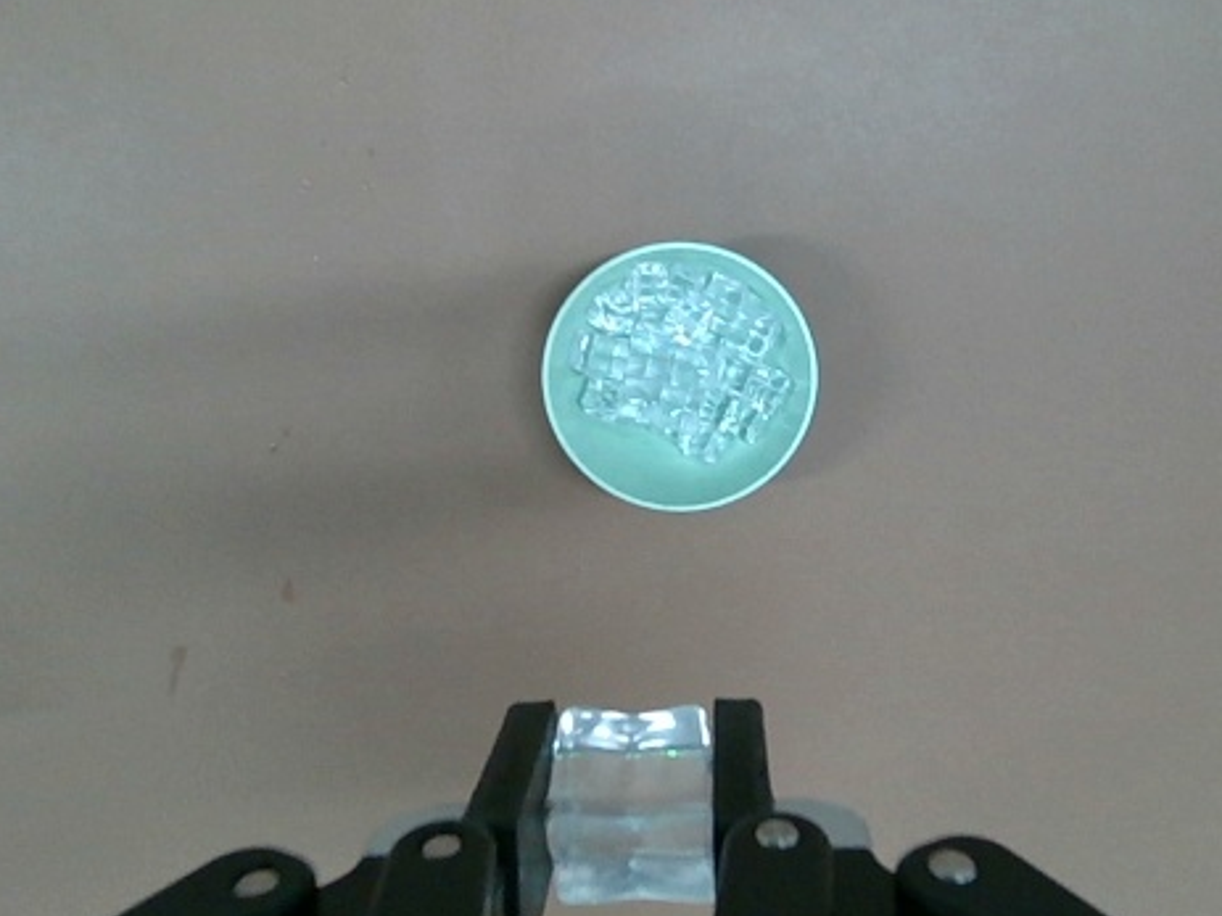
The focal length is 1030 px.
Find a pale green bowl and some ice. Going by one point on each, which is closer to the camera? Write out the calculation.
Pale green bowl: at (632, 460), depth ≈ 53.2 cm
Ice: at (632, 774), depth ≈ 14.0 cm
Depths: 14.0 < 53.2
Closer to the camera: ice
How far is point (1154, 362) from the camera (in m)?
0.555
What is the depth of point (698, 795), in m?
0.137
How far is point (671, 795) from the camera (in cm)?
13.7
